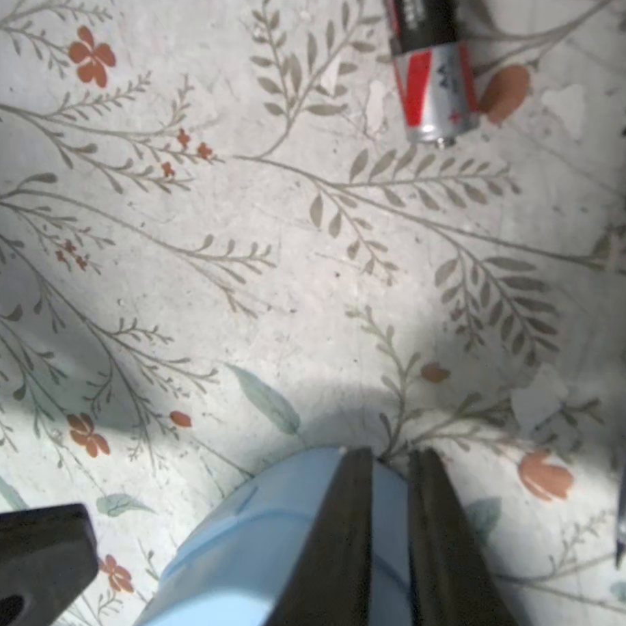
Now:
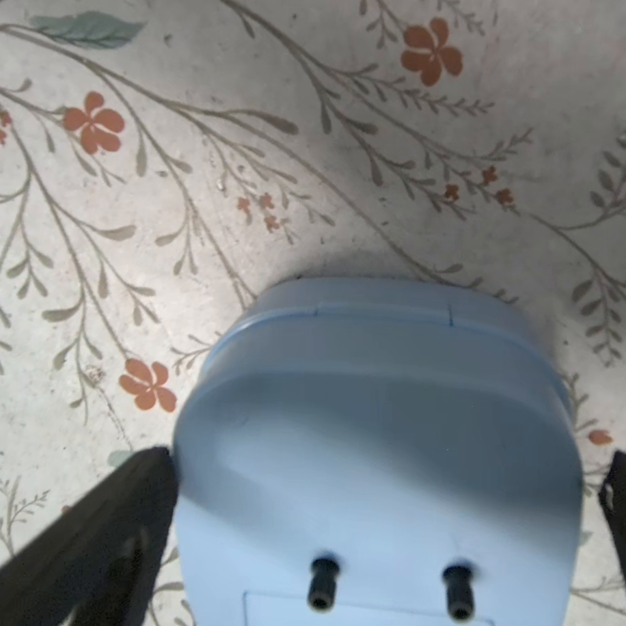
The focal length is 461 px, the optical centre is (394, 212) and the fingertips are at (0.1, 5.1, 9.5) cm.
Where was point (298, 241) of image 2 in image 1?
[102, 270]
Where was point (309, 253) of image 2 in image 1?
[114, 277]
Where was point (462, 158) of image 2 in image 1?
[158, 135]
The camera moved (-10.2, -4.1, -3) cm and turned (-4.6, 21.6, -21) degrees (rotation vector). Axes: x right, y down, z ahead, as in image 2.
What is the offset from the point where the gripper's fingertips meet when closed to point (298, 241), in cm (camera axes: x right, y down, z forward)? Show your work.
Same point in image 1: (102, 270)
Lens distortion: small
Corrected for the turn = (102, 270) rotated by (4.6, -21.6, 21) degrees = (-232, 53)
Parallax in x = -232 − 298 = -530 px
Pixels from centre = -232 − 394 = -626 px
Depth = (focal length × move right − pixels from centre × move ahead) / parallax = (461 × (-10.2) − (-626) × (-3)) / (-530) = (-4702.2 − 1878) / (-530) = -6580.2 / (-530) = 12.4 cm
Right of the camera = (x − centre x) × depth / focal length = (298 − 394) × 12.4 / 461 = -2.6 cm
Down from the camera = (y − centre y) × depth / focal length = (241 − 212) × 12.4 / 461 = 0.8 cm
From the fingertips = (right, down, depth) − fingertips = (-2.6, 0.8, 12.4) − (0.1, 5.1, 9.5) = (-2.7, -4.3, 2.9) cm
Would the fingertips close on that exact spot? no
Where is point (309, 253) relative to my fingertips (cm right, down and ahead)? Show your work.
Same point in image 1: (114, 277)
Lens distortion: small
Corrected for the turn = (114, 277) rotated by (4.6, -21.6, 21) degrees = (-212, 70)
Parallax in x = -212 − 309 = -521 px
Pixels from centre = -212 − 394 = -606 px
Depth = (focal length × move right − pixels from centre × move ahead) / parallax = (461 × (-10.2) − (-606) × (-3)) / (-521) = (-4702.2 − 1818) / (-521) = -6520.2 / (-521) = 12.5 cm
Right of the camera = (x − centre x) × depth / focal length = (309 − 394) × 12.5 / 461 = -2.3 cm
Down from the camera = (y − centre y) × depth / focal length = (253 − 212) × 12.5 / 461 = 1.1 cm
From the fingertips = (right, down, depth) − fingertips = (-2.3, 1.1, 12.5) − (0.1, 5.1, 9.5) = (-2.4, -4.0, 3.0) cm
Would the fingertips close on that exact spot? no
